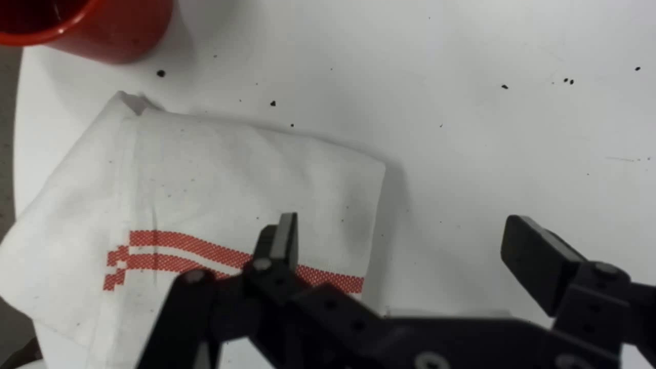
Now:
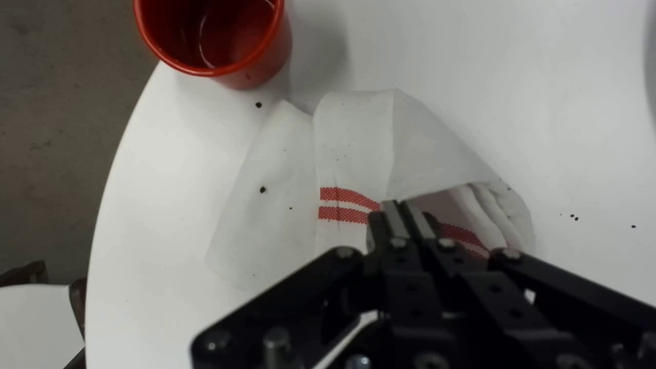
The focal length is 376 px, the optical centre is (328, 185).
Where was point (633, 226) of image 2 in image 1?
[637, 69]
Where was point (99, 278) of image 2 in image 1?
[51, 342]
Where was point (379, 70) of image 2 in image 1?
out of view
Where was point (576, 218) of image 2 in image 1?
[570, 82]
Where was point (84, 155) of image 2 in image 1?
hidden
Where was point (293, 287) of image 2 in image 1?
on the gripper
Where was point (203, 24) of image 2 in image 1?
out of view
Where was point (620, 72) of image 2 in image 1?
out of view
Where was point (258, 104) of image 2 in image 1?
[160, 73]
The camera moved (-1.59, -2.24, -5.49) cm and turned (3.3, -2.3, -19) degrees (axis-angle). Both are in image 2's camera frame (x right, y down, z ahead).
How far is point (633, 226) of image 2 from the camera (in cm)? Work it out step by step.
Match in image 1: (637, 69)
Lens distortion: small
Without the rotation = (637, 69) rotated by (-3.3, 2.3, 19) degrees = (679, 200)
Parallax in x = 679 - 633 = 46 px
Pixels from centre = 679 - 328 = 351 px
Depth = (focal length * move right - pixels from centre * move ahead) / parallax = (376 * (-1.59) - 351 * (-5.49)) / 46 = (-597.84 - (-1926.99)) / 46 = 1329.15 / 46 = 28.9 cm
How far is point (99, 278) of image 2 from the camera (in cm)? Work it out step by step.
Match in image 1: (51, 342)
Lens distortion: small
Without the rotation = (51, 342) rotated by (-3.3, 2.3, 19) degrees = (30, 266)
Parallax in x = 30 - 99 = -69 px
Pixels from centre = 30 - 328 = -298 px
Depth = (focal length * move right - pixels from centre * move ahead) / parallax = (376 * (-1.59) - (-298) * (-5.49)) / (-69) = (-597.84 - 1636.02) / (-69) = -2233.86 / (-69) = 32.4 cm
